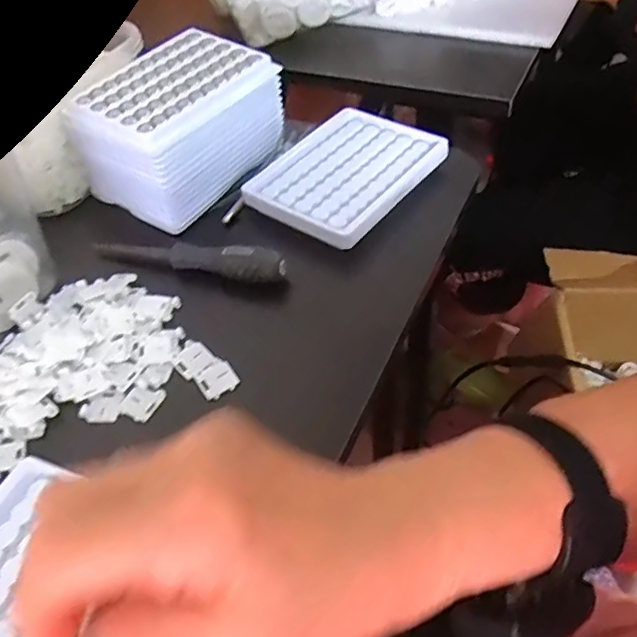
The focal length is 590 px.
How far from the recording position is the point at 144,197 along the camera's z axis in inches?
16.50

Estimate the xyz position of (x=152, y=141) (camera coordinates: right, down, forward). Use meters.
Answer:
(-0.106, -0.114, 0.377)

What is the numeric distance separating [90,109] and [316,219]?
167mm

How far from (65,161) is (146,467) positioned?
0.334 meters

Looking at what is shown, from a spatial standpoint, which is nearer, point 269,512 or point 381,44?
point 269,512

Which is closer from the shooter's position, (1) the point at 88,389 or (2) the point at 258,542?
(2) the point at 258,542

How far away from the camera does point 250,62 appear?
16.65 inches

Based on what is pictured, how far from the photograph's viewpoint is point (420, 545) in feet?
0.641

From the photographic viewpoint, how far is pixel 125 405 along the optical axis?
33.2 cm

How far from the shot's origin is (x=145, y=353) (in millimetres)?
352

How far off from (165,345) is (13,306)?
103 mm

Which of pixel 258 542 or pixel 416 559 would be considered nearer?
pixel 258 542

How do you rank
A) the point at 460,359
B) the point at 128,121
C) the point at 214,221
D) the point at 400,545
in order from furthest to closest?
1. the point at 460,359
2. the point at 214,221
3. the point at 128,121
4. the point at 400,545

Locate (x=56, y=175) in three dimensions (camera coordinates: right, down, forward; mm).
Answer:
(-193, -106, 435)

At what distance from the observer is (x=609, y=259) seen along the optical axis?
63.4 cm

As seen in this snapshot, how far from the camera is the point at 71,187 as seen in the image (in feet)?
1.480

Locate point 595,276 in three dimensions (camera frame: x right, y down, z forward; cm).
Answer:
(29.1, -4.4, 62.0)

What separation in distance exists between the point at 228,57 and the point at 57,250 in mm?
203

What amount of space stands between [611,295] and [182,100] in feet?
1.420

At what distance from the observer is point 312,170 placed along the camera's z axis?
17.44 inches

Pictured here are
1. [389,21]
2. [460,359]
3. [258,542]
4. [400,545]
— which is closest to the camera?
[258,542]

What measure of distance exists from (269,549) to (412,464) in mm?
77

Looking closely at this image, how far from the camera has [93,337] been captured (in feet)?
1.179
